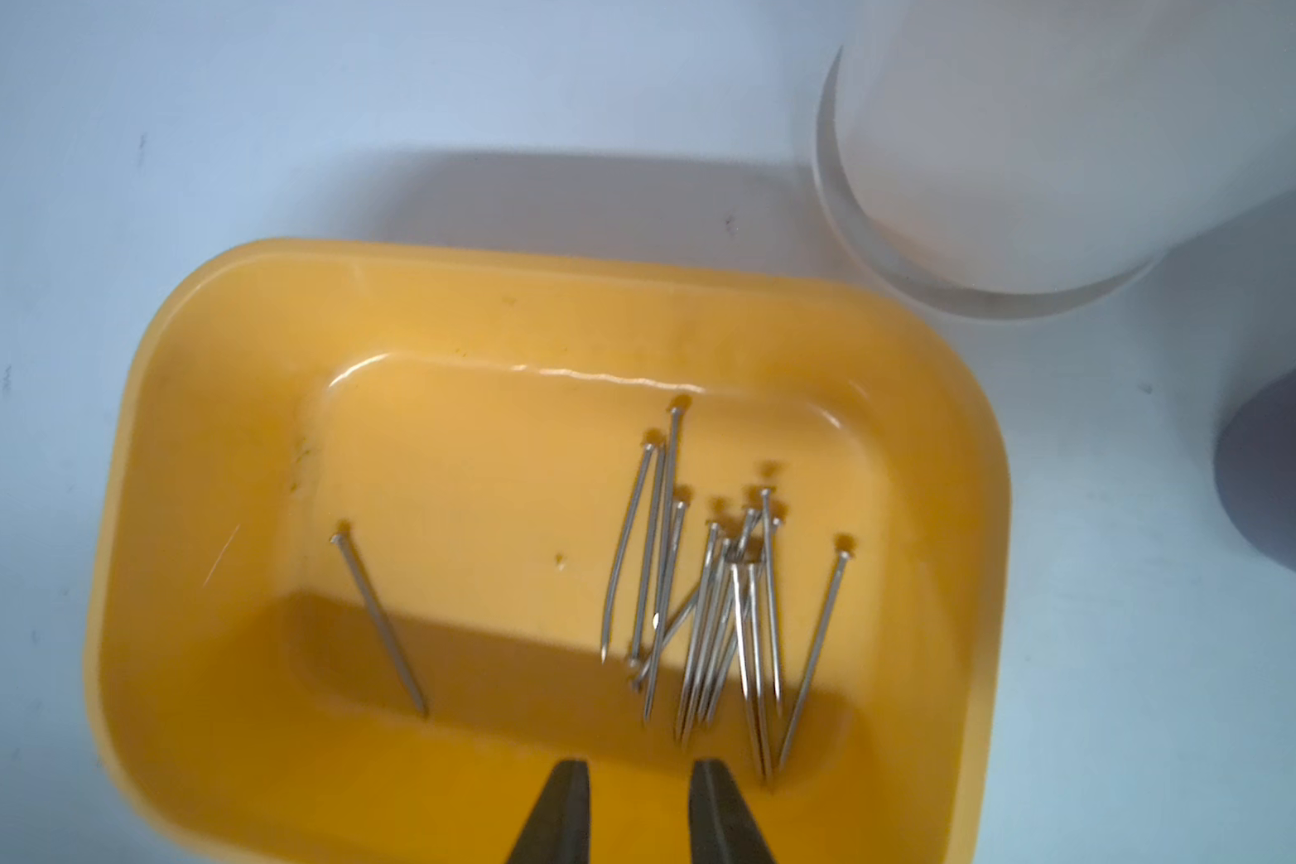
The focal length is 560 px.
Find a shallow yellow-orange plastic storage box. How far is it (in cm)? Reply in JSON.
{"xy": [426, 395], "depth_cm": 21.7}
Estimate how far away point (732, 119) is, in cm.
21.0
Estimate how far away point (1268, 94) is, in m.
0.080
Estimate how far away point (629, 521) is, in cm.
20.1
